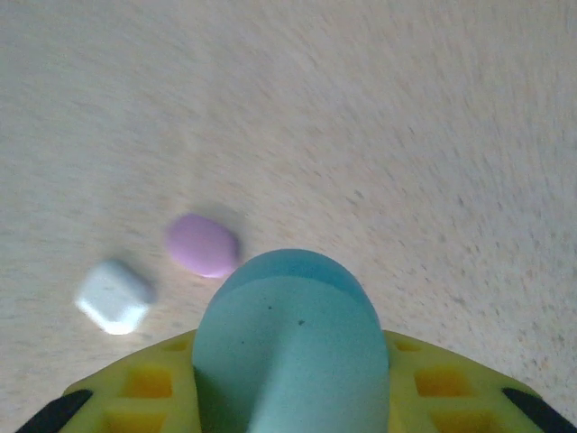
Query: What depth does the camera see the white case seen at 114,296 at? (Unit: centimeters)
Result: Its depth is about 27.6 cm.
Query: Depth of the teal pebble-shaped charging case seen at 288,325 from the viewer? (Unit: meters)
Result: Its depth is about 0.068 m.
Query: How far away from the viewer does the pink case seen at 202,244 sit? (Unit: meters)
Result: 0.270 m.
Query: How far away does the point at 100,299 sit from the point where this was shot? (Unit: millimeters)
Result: Looks like 277 mm.
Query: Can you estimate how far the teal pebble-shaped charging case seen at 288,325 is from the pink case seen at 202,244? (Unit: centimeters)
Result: ~21.3 cm
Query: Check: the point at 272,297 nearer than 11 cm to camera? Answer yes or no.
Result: Yes.
